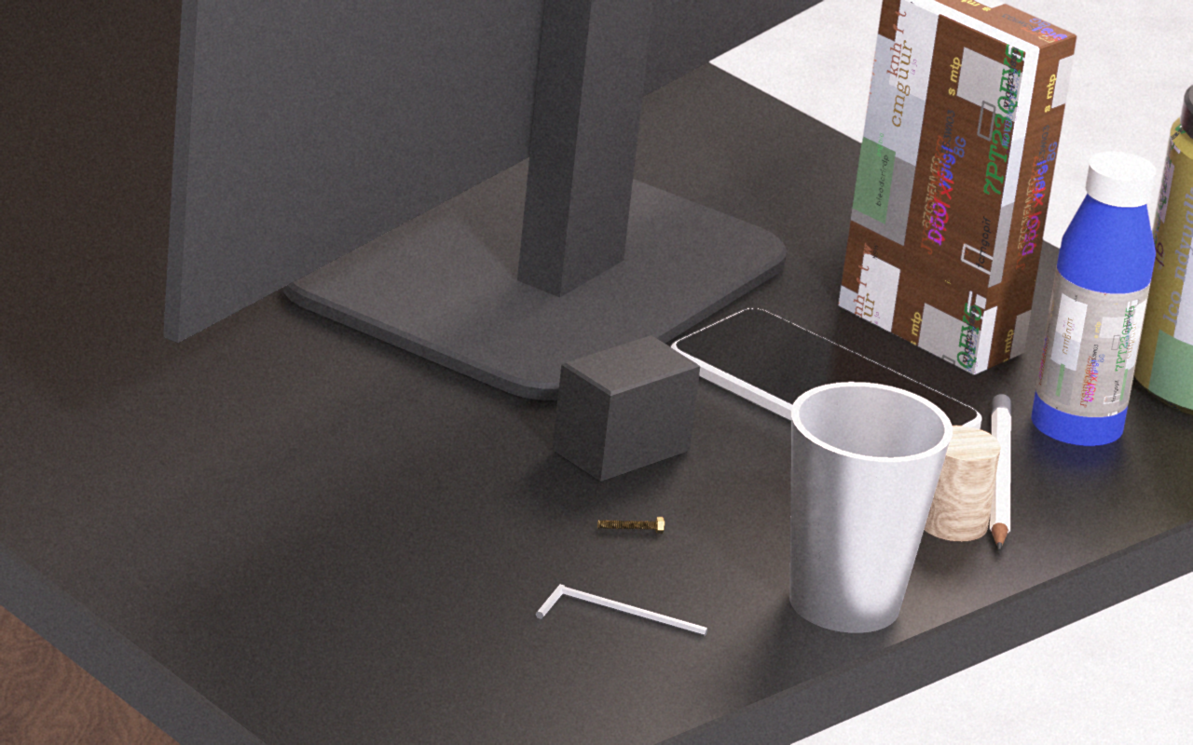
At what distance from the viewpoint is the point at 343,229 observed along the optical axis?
1820 millimetres

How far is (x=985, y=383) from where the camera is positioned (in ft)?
6.370

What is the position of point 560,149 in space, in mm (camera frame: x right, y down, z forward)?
(-17, -105, 1922)

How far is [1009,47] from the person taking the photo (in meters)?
1.874

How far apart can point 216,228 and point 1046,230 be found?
80.77 inches

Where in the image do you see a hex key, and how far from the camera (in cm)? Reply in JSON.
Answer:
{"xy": [619, 608], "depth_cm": 172.4}

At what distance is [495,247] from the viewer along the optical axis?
78.52 inches

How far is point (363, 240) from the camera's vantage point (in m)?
1.838

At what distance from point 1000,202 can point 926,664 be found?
0.263m

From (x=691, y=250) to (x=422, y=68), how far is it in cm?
23.4

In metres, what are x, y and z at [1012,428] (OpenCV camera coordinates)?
(0.193, 0.026, 1.904)

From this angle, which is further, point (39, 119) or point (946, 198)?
point (39, 119)

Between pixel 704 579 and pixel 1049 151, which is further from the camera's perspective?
pixel 1049 151

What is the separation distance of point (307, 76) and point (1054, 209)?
2065 mm

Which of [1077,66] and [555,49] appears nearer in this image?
[555,49]

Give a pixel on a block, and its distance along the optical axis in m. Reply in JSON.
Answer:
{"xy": [625, 408], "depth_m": 1.810}

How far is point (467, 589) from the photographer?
1.729 meters

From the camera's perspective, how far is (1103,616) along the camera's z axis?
3.115m

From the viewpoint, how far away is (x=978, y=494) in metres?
1.797
